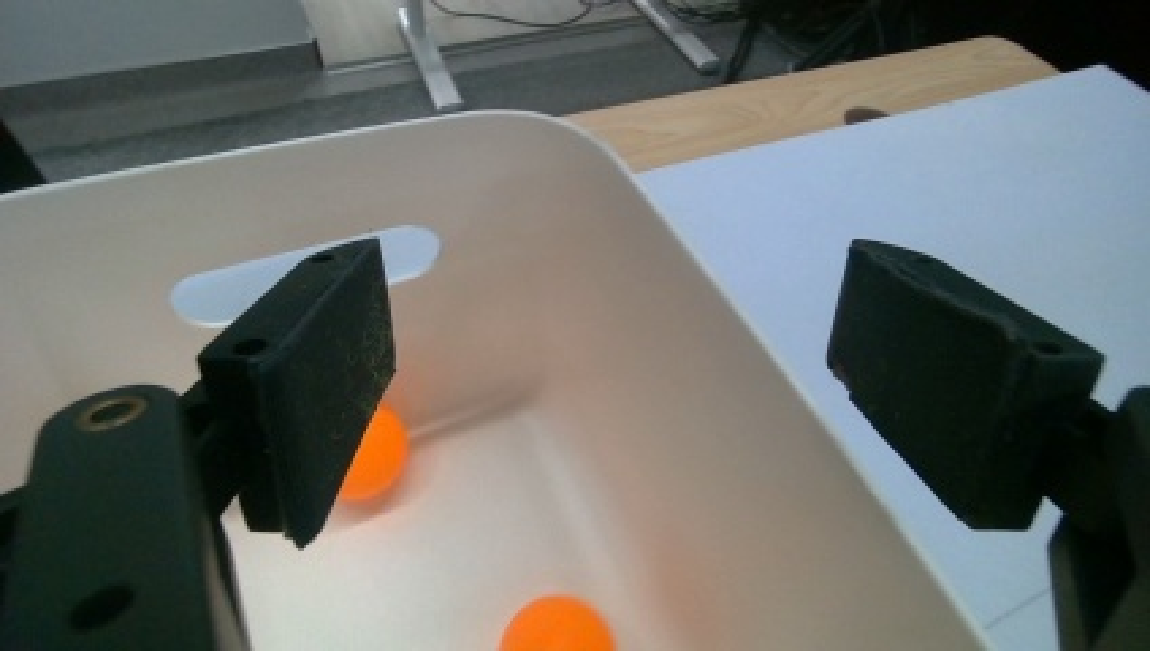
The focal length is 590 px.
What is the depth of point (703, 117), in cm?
47.6
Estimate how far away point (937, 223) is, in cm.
38.3
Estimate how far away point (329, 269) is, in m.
0.09
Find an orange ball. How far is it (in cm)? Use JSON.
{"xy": [557, 625], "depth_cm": 22.0}
